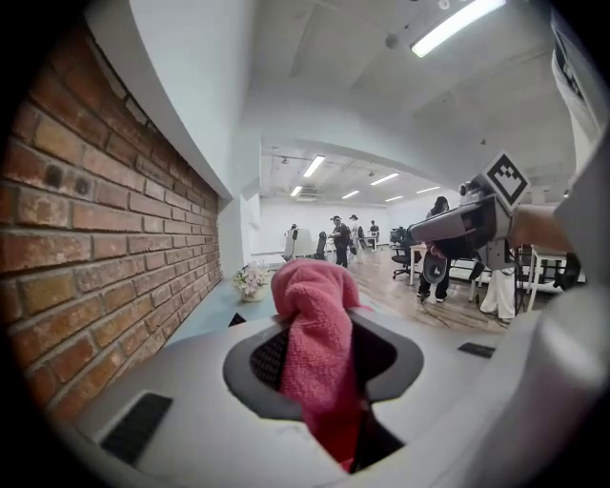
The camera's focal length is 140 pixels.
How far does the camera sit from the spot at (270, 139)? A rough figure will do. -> about 1.3 m
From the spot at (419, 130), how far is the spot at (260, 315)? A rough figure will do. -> about 4.0 m
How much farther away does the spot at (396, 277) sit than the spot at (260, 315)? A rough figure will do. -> about 2.3 m
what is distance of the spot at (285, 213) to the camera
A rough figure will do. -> about 5.0 m
